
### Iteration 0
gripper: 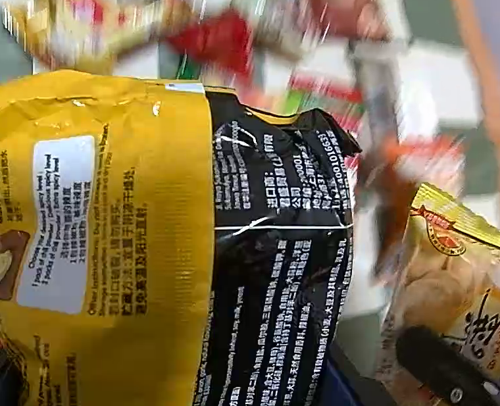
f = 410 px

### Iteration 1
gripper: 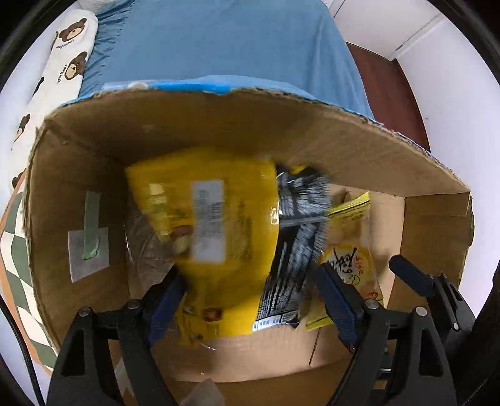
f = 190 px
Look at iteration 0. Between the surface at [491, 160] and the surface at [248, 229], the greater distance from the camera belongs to the surface at [491, 160].
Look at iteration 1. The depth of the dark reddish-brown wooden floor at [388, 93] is 98.7 centimeters.
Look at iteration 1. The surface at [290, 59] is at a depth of 51.5 centimeters.
